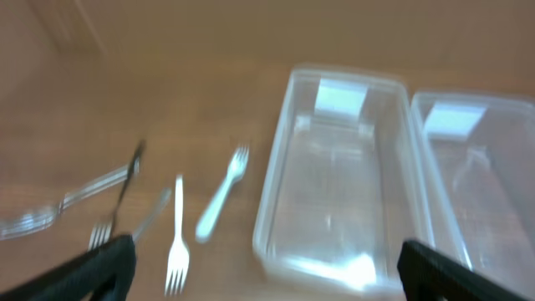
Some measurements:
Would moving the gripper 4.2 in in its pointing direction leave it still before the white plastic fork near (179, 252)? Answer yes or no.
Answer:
yes
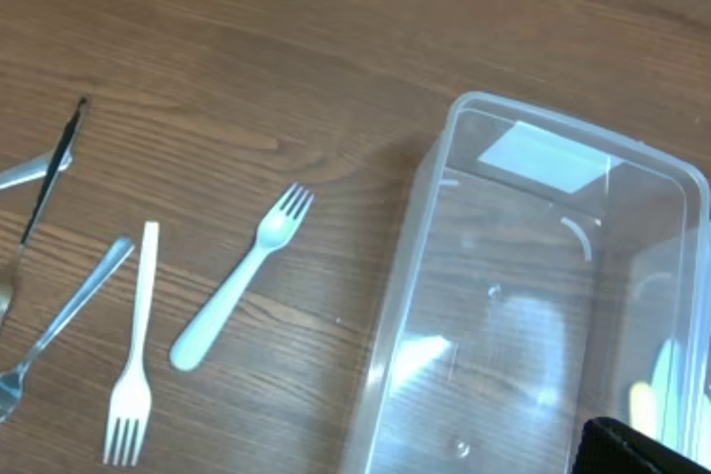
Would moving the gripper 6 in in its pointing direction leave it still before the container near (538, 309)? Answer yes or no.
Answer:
yes
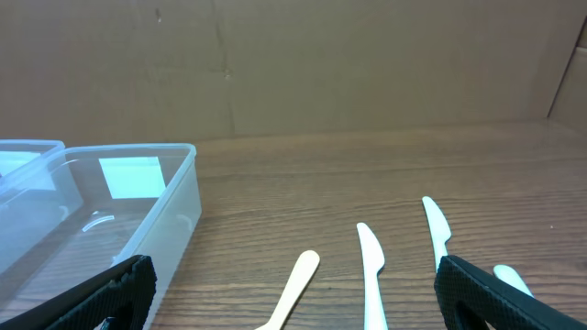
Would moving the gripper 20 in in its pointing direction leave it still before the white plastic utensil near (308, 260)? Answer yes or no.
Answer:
no
